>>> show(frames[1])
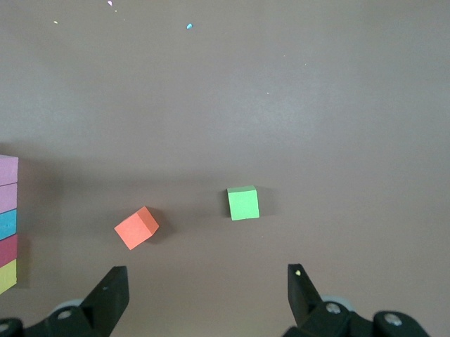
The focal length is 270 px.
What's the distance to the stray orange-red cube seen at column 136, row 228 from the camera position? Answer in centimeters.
58 centimetres

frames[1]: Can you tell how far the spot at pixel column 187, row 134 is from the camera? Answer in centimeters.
61 centimetres

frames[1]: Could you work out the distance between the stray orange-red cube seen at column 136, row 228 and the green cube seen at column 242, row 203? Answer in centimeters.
23 centimetres

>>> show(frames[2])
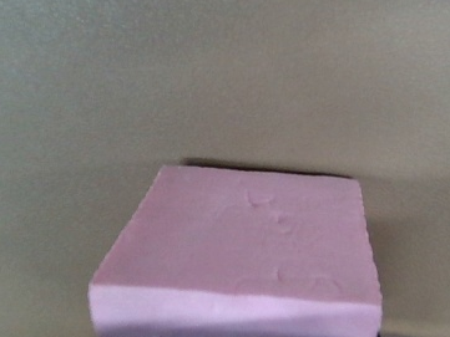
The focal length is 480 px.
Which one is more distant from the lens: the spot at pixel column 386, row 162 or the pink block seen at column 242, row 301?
the spot at pixel column 386, row 162

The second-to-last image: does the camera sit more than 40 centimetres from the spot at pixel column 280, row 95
yes

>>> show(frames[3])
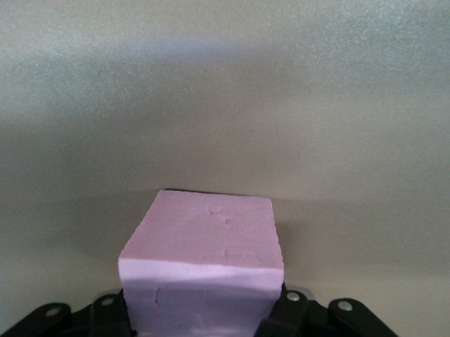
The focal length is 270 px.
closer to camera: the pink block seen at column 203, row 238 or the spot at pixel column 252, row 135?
the pink block seen at column 203, row 238

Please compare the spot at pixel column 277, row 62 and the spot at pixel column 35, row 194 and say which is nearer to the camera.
the spot at pixel column 277, row 62

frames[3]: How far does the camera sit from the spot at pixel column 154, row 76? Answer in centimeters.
13 centimetres

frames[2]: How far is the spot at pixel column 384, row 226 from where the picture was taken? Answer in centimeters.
16 centimetres

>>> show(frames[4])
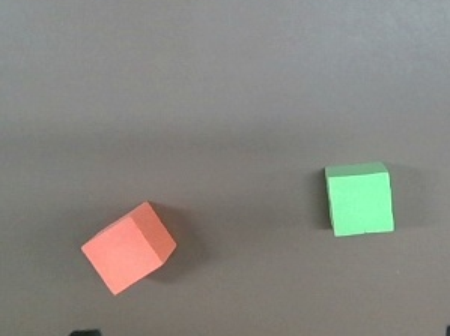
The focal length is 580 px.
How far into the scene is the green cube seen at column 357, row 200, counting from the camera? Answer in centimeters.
55 centimetres

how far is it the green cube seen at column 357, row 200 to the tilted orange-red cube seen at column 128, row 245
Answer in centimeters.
23 centimetres

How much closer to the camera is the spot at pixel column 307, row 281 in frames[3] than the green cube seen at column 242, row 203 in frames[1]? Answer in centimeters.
39 centimetres

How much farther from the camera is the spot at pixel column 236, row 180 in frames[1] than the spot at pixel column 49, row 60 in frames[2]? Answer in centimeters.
46 centimetres

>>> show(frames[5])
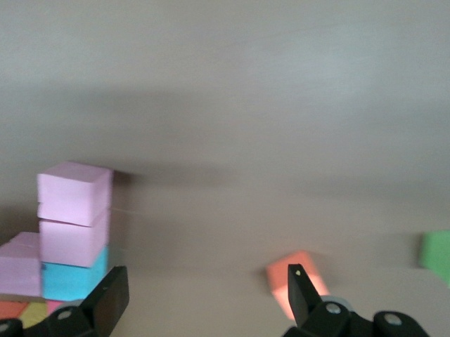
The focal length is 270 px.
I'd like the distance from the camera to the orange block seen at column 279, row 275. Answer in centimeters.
39 centimetres

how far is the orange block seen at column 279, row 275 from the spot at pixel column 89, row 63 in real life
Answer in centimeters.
38 centimetres

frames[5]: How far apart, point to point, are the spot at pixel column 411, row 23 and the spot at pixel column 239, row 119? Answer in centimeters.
24 centimetres

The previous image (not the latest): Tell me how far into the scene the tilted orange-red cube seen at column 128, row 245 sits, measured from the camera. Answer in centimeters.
60 centimetres

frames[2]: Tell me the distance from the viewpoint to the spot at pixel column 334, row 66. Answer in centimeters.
14 centimetres

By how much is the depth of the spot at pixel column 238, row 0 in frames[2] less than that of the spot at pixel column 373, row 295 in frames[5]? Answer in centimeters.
31 centimetres

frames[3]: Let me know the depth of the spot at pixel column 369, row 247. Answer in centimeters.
16 centimetres

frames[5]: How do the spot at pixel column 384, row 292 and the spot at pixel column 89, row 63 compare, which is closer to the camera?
the spot at pixel column 89, row 63

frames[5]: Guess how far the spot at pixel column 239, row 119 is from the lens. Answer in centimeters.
36 centimetres

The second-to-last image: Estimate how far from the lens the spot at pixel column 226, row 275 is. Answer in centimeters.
65 centimetres

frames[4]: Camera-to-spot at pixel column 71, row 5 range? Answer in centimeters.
62 centimetres

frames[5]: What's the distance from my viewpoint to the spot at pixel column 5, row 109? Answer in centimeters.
36 centimetres

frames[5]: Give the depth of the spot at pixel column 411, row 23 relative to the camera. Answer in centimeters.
33 centimetres

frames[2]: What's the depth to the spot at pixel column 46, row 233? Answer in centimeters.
19 centimetres

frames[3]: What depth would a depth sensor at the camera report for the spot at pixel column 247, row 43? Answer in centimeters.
12 centimetres

